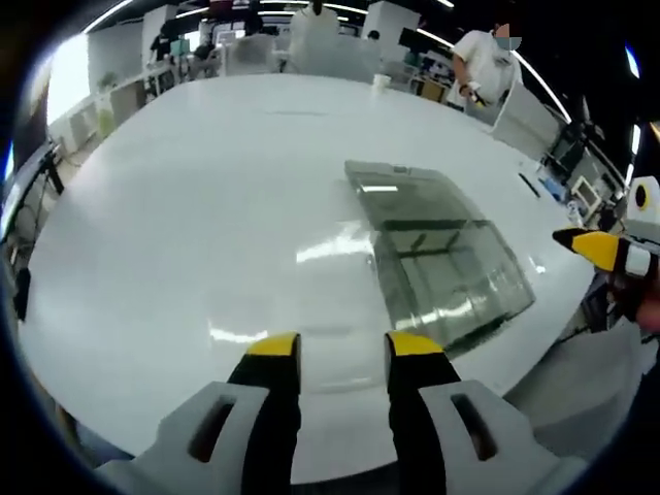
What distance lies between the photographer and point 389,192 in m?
0.26

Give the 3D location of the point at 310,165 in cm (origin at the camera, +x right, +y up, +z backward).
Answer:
(-4.1, 10.8, -30.2)

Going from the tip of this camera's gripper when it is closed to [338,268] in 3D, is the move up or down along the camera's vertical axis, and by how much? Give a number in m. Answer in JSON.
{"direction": "up", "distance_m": 0.024}

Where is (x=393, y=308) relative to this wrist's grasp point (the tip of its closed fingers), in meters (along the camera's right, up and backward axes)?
(0.048, -0.007, -0.049)

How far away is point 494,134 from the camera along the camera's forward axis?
82.3 centimetres

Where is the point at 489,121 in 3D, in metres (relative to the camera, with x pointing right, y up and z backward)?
(1.083, 0.860, -1.133)

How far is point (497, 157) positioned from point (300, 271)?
2.646 ft

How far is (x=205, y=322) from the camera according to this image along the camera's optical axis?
146 millimetres

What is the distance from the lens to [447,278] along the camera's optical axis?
218 mm

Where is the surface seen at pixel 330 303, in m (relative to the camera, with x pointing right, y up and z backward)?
(-0.007, -0.054, -0.181)

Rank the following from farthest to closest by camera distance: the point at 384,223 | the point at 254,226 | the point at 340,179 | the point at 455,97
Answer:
the point at 455,97 > the point at 340,179 > the point at 254,226 > the point at 384,223

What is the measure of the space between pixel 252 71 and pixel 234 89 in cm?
142.3

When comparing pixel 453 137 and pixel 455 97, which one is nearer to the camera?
pixel 453 137

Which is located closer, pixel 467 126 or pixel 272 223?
pixel 272 223

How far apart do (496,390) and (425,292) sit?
14.2 centimetres

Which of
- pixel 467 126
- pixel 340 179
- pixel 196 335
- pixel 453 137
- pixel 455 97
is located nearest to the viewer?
pixel 196 335

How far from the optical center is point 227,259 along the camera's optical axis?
18.6 cm

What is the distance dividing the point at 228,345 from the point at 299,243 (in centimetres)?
11.7

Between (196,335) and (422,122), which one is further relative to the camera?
(422,122)

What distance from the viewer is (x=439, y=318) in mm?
187

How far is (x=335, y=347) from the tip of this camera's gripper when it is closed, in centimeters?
4.7

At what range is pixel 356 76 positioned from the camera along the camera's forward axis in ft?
3.27

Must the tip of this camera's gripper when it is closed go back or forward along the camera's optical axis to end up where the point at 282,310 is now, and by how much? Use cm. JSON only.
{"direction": "forward", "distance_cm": 4.4}

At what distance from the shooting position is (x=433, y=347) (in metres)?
0.08

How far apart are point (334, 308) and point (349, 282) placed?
3.0 cm

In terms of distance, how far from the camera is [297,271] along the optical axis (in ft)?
0.64
